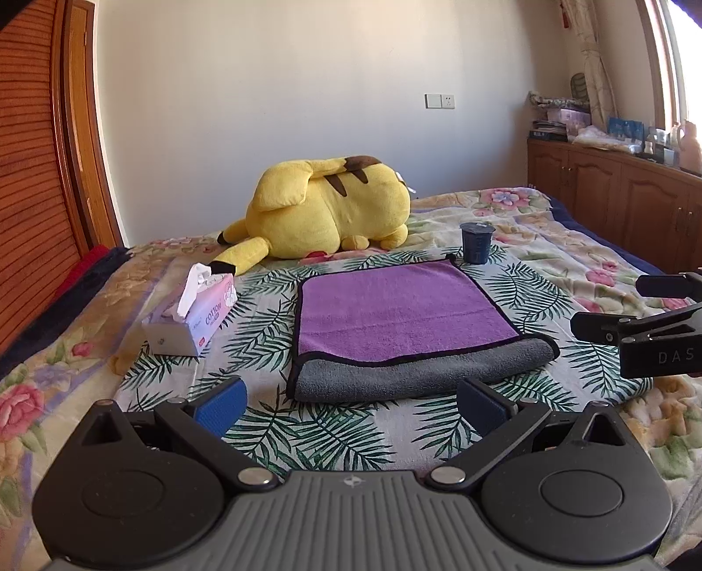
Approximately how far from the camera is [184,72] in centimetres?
116.5

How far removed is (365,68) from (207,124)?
83.0cm

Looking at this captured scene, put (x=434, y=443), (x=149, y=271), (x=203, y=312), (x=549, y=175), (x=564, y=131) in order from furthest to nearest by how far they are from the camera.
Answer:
(x=549, y=175) > (x=564, y=131) > (x=149, y=271) > (x=203, y=312) > (x=434, y=443)

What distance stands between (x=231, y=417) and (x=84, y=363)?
1.494 ft

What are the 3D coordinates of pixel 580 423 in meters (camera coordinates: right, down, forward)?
(0.064, 0.034, 0.072)

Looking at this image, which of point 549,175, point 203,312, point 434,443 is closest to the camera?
point 434,443

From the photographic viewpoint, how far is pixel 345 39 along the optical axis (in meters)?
1.22

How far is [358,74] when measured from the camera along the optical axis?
132.1 centimetres

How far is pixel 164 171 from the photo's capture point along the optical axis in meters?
1.41

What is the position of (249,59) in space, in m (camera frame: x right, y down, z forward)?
(-0.509, -1.187, 1.202)

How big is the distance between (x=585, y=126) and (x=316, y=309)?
1.75 m

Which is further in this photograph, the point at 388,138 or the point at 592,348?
the point at 388,138

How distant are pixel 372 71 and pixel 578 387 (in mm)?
1623

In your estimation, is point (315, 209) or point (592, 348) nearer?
point (592, 348)

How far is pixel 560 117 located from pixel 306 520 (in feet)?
6.29

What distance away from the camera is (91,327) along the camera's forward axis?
1.481 ft

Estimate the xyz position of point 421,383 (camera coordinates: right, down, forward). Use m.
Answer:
(0.065, 0.076, 0.303)

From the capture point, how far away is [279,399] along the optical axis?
31.2 centimetres

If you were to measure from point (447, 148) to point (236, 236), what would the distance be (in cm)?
128.0

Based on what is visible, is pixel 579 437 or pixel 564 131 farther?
pixel 564 131

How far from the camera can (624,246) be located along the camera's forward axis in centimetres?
102.3

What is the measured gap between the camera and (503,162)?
1600mm

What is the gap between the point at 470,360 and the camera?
1.061ft
